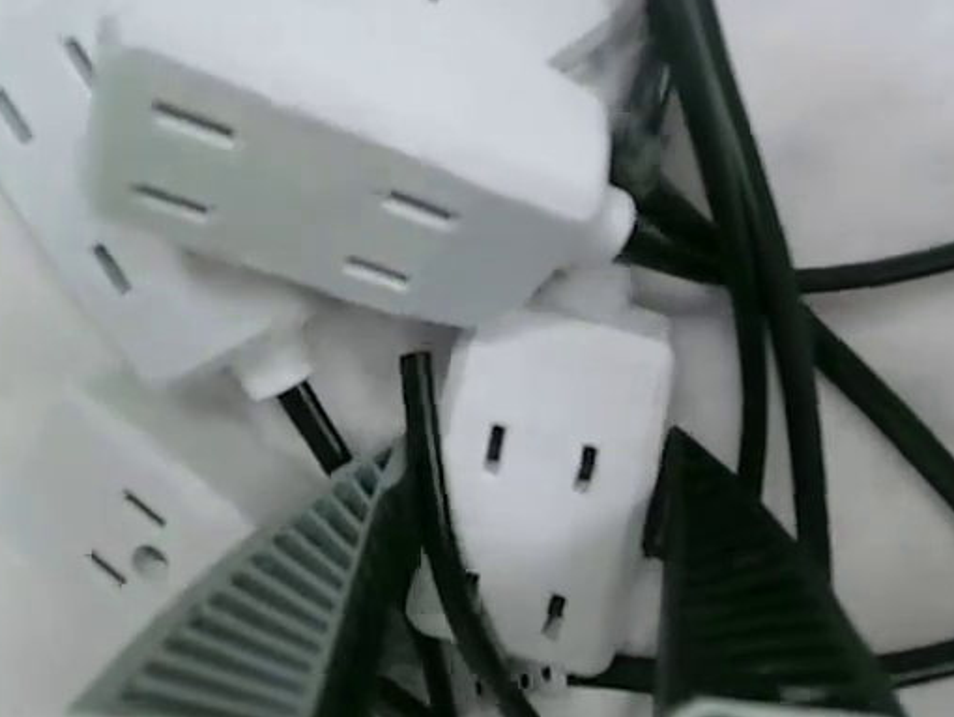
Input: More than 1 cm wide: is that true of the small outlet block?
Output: Yes
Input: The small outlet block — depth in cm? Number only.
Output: 10.9
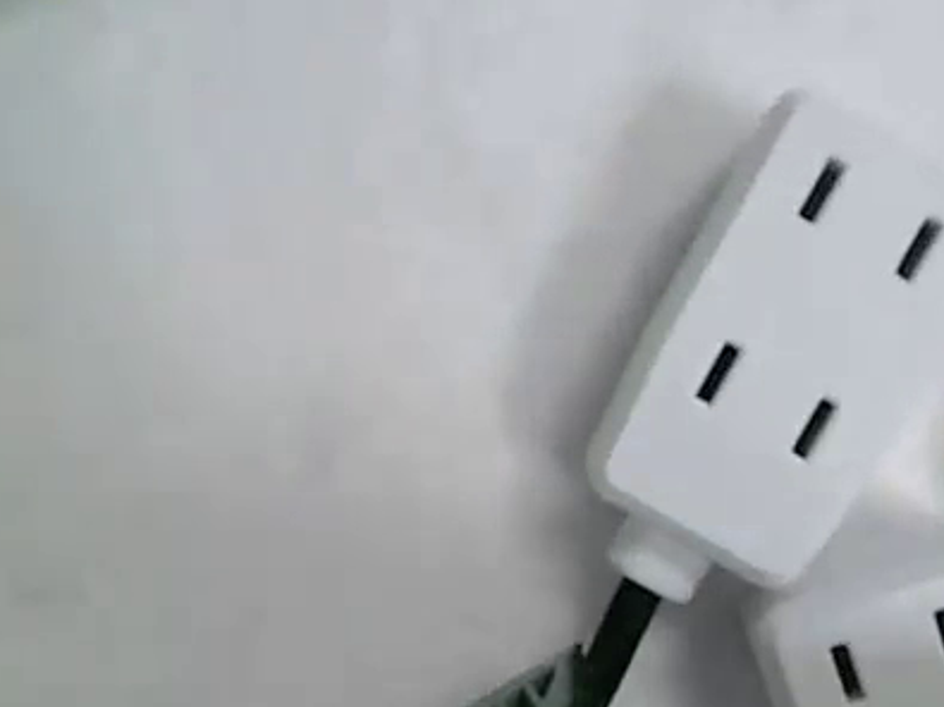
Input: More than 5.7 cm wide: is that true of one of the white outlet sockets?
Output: No
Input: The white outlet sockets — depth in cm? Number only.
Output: 11.3
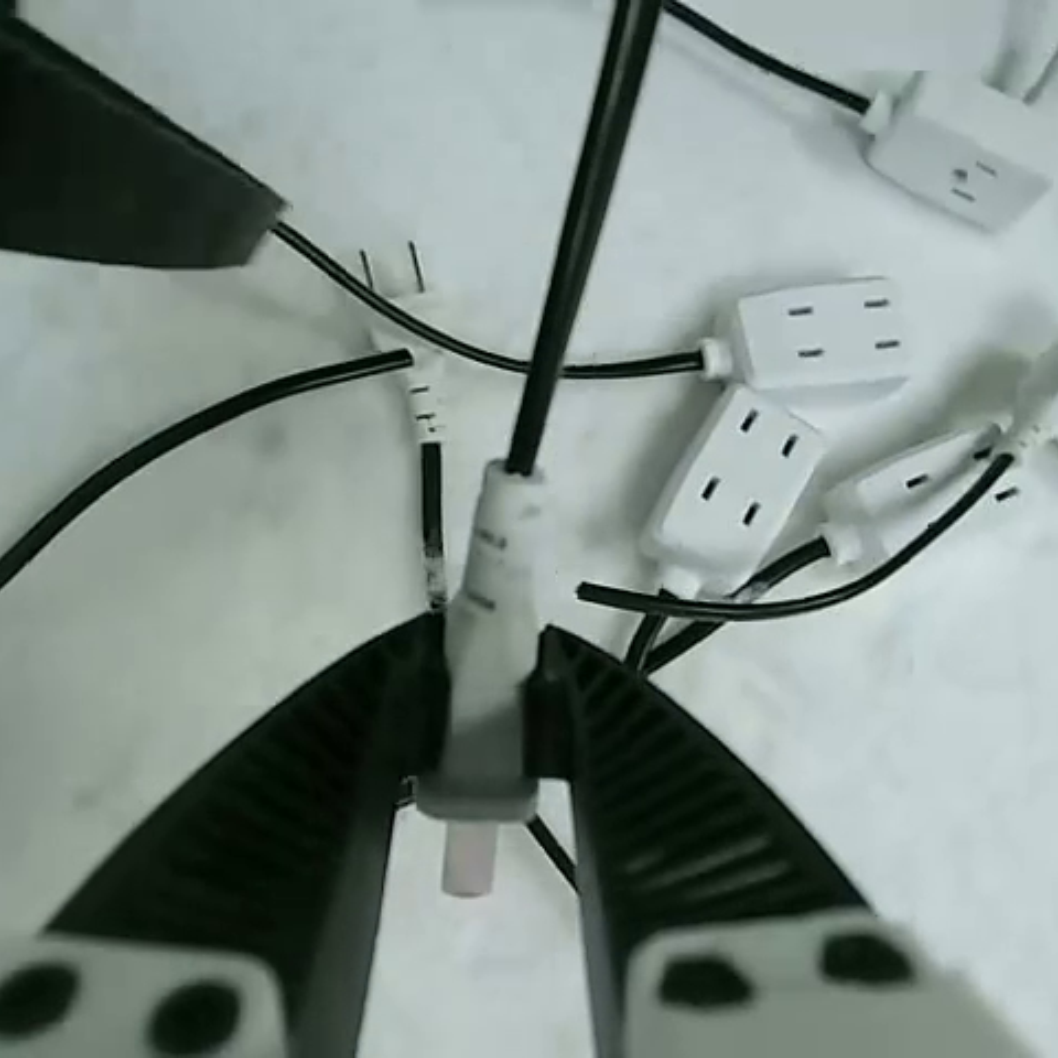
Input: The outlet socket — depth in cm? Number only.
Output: 26.9
